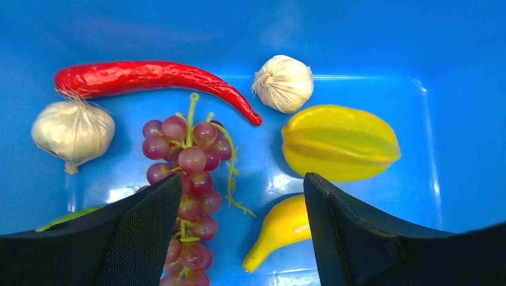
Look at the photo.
### Grasp planning: width of the starfruit near (339, 141)? Tell me briefly.
5.9 cm wide.

### Grasp planning: width of the garlic bulb near (281, 86)? Tell me briefly.
4.4 cm wide.

### Roughly how long would you say the starfruit near (339, 141) is? Tell me briefly.
Best guess, 9.2 cm.

### The blue tub is how far from the camera? Answer in a sentence.
That's 23.1 cm.

### Could you estimate how far the yellow banana near (285, 230) is from the camera? Answer in a sentence.
That's 19.3 cm.

